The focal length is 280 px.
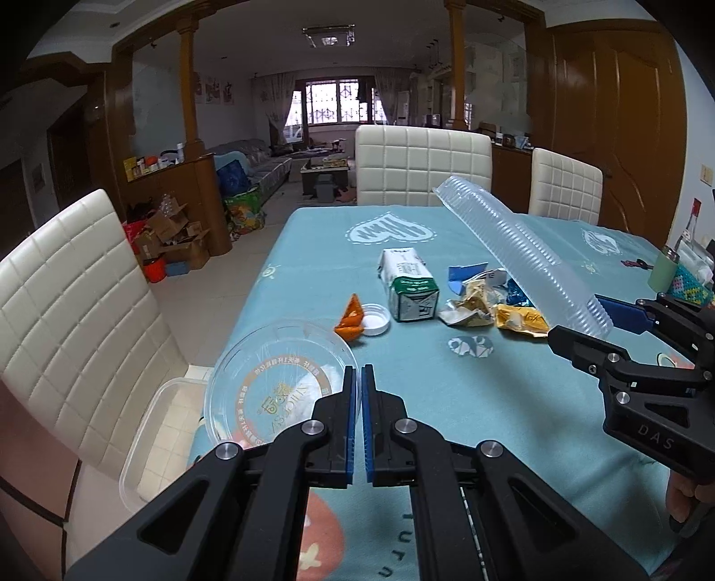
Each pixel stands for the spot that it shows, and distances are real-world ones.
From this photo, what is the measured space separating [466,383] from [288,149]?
5.715m

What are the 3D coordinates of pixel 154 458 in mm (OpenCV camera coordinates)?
(-440, 335, 400)

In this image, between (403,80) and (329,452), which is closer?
(329,452)

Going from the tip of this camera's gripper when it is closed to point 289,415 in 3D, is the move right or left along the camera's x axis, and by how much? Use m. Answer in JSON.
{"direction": "left", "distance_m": 0.035}

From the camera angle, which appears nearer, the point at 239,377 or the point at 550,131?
the point at 239,377

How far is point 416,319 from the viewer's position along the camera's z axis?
0.300 meters

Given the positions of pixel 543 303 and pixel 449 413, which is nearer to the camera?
pixel 543 303

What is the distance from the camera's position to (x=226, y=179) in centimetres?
219.9

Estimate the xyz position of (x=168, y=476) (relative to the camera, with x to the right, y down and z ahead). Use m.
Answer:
(-0.388, 0.354, 0.379)

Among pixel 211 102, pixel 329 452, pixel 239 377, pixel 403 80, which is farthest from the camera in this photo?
pixel 403 80

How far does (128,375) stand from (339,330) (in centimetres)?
48.2

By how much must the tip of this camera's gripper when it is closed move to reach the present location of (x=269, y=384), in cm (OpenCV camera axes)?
(-4.8, 0.9, 0.9)

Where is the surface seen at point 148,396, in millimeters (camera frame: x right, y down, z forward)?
(-462, 203, 451)

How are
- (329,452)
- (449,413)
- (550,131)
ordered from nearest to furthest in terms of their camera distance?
(329,452), (449,413), (550,131)

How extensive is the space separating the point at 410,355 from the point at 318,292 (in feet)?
0.478

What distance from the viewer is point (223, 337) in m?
1.333

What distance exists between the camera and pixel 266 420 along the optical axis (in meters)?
0.130

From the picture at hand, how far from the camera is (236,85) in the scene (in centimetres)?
328.3

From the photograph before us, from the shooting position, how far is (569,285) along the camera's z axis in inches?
5.50

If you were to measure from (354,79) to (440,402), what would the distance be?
599.1 centimetres

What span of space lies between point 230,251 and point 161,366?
5.981 feet

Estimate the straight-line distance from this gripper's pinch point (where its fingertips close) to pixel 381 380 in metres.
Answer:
0.114

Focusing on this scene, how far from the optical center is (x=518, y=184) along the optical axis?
69.11 inches

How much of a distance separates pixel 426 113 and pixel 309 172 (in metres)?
2.501

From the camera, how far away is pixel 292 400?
136mm

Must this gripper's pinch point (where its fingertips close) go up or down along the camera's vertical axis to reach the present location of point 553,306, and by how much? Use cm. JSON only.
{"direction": "up", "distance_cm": 3.3}

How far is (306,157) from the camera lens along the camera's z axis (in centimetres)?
414.1
